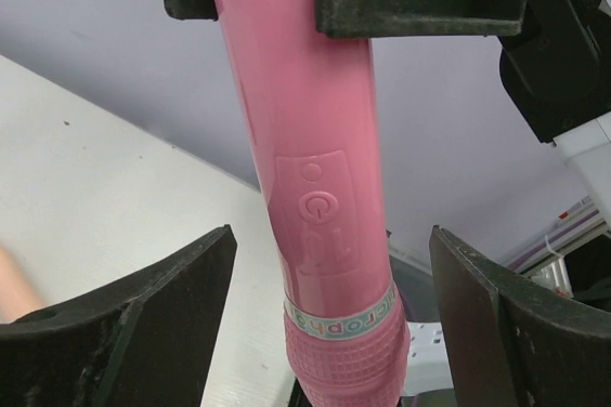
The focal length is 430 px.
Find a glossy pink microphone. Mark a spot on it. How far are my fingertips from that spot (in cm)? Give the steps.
Where the fingertips would meet: pixel (331, 238), depth ≈ 14.9 cm
Glossy pink microphone: pixel (304, 82), depth ≈ 8.6 cm
Ahead = object depth − fingertip depth = 8.6 − 14.9 = -6.3 cm
Right of the fingertips ≈ -0.3 cm
Down from the fingertips ≈ -3.9 cm
Distance = √(ahead² + right² + down²) = √((-6.3)² + (-0.3)² + (-3.9)²) = 7.4 cm
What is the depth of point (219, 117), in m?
0.658
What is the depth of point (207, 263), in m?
0.124
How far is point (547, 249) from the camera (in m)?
0.686
